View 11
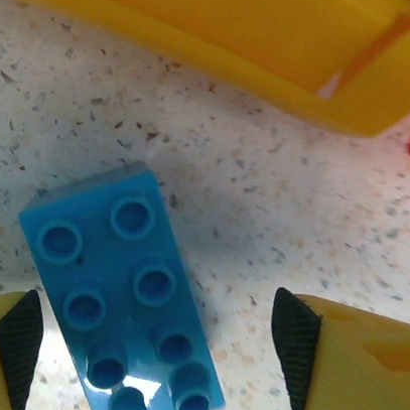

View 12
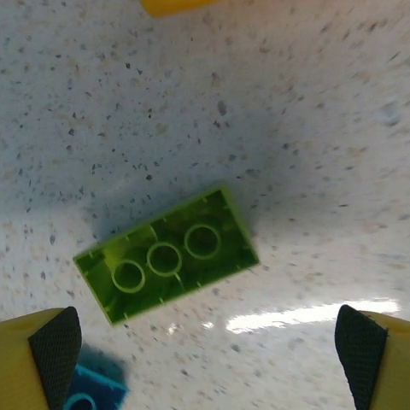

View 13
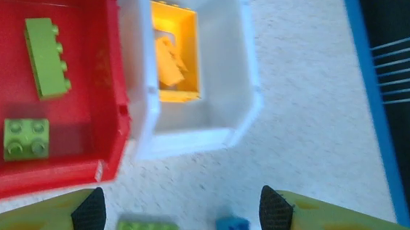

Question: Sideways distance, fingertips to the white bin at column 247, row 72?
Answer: 6.2 cm right

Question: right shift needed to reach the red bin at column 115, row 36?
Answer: nope

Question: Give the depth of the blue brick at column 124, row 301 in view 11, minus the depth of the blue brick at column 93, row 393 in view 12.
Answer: -5.9 cm

